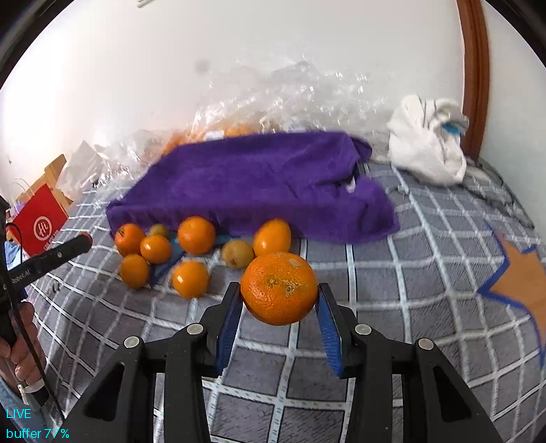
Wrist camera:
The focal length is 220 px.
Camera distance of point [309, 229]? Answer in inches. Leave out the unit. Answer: 8
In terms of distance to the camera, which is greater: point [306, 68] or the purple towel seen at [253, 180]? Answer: point [306, 68]
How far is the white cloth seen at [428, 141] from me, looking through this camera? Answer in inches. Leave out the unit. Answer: 9
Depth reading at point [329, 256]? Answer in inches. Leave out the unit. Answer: 7
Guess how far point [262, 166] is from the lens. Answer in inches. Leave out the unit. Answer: 13
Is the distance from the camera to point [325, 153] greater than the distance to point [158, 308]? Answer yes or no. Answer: Yes.
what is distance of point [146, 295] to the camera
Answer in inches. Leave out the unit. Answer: 7
